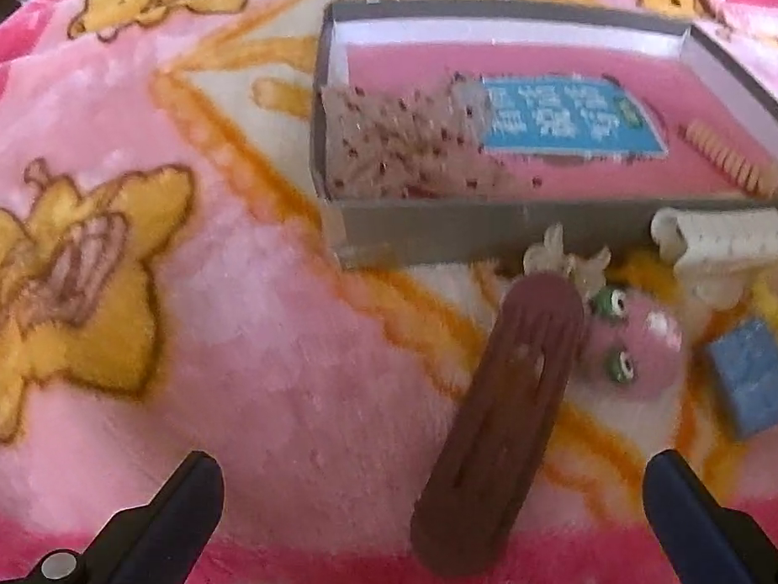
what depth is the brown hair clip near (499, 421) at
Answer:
17 centimeters
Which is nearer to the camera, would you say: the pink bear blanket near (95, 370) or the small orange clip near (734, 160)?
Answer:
the pink bear blanket
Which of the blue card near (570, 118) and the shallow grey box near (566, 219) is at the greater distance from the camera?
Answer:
the blue card
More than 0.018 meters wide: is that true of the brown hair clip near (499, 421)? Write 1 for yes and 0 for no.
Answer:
1
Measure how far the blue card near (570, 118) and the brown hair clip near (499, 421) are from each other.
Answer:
21 centimeters
